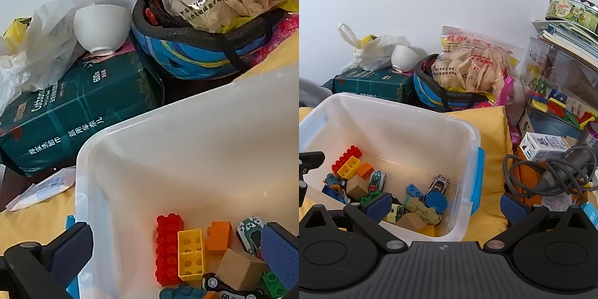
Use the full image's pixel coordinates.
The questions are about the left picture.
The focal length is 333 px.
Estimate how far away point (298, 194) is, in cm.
33.5
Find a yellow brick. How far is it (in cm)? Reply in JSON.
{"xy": [190, 253], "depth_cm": 30.4}
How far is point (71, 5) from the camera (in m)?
0.460
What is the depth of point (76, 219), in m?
0.219
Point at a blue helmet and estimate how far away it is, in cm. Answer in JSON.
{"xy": [198, 50], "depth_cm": 44.6}
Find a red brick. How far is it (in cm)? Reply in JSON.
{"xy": [167, 248], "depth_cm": 31.6}
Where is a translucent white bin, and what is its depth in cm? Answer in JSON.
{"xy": [221, 99], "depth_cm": 26.6}
